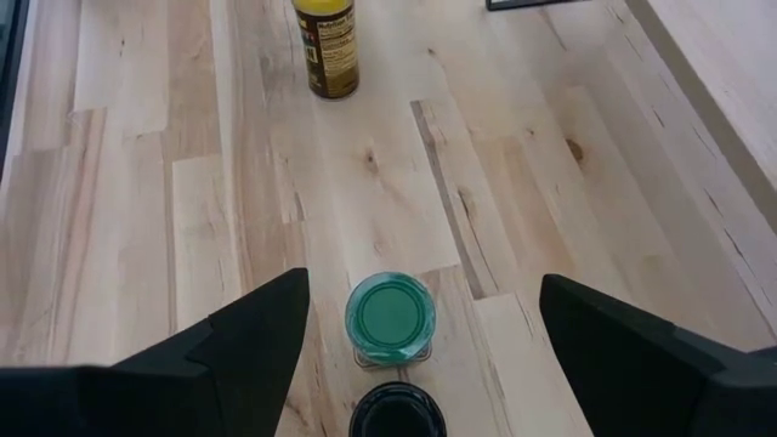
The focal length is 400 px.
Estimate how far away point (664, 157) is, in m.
0.363
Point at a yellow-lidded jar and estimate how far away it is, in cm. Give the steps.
Position in the image: (330, 71)
Edge pixels: (305, 50), (356, 45)
Span in pixels = sqrt((356 - 305)**2 + (50 - 45)**2) = 51 px
True span ~ 4.3 cm
Distance = focal length * true span / span in pixels = 400 * 4.3 / 51 = 33.7 cm
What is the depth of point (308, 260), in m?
0.315
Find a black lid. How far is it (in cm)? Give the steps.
Position in the image: (397, 410)
Edge pixels: (355, 409), (438, 409)
Span in pixels = 438 - 355 = 83 px
True span ~ 3.8 cm
Distance = focal length * true span / span in pixels = 400 * 3.8 / 83 = 18.3 cm
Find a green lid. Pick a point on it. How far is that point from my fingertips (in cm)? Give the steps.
Where the fingertips would meet: at (428, 288), depth ~ 10.9 cm
Green lid: at (390, 310), depth ~ 19.6 cm
Ahead = object depth - fingertip depth = 19.6 - 10.9 = 8.7 cm
Right of the fingertips ~ -1.0 cm
Down from the fingertips ~ 2.6 cm
Straight-line distance = sqrt(ahead**2 + right**2 + down**2) = sqrt(8.7**2 + (-1.0)**2 + 2.6**2) = 9.1 cm
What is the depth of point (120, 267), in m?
0.308
